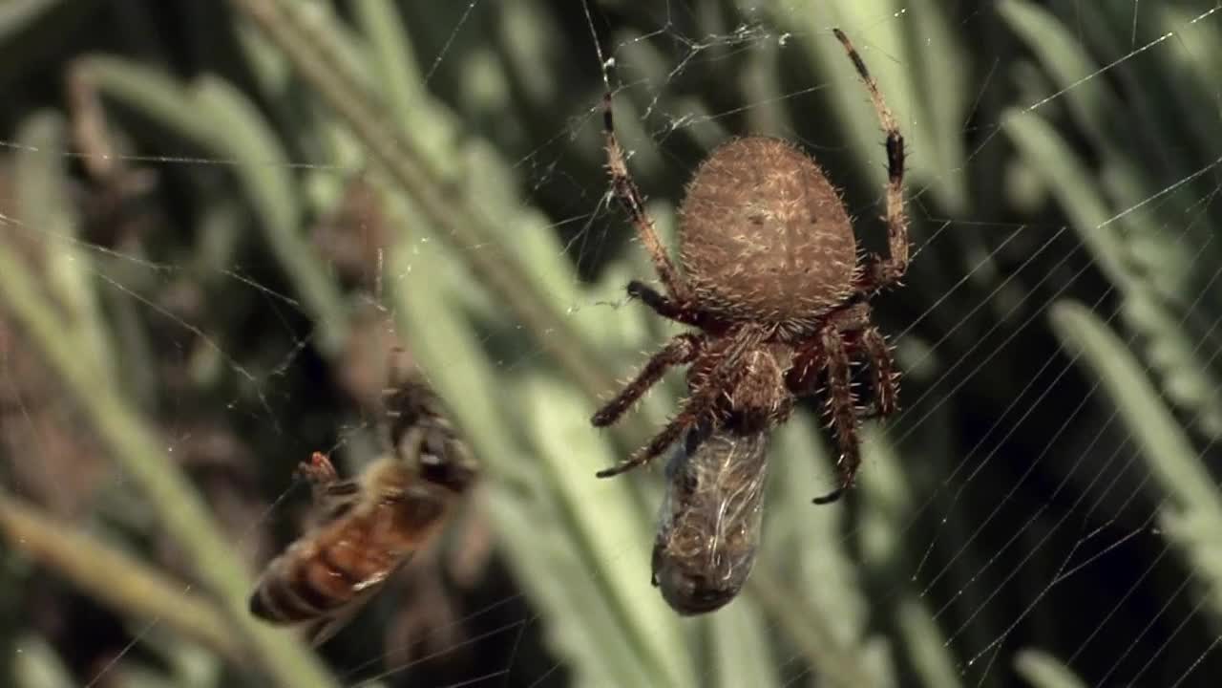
### Find the real distance, not the image one, between the bee in web @ <369, 518> and the spider @ <764, 290>. I need it in inches.
0.9in.

### Before I go further, how long is the bee in web @ <369, 518>? I need it in inches.
0.5in.

### Tell me the width of the spider @ <764, 290> in the real world. I need it in inches.
0.5in.

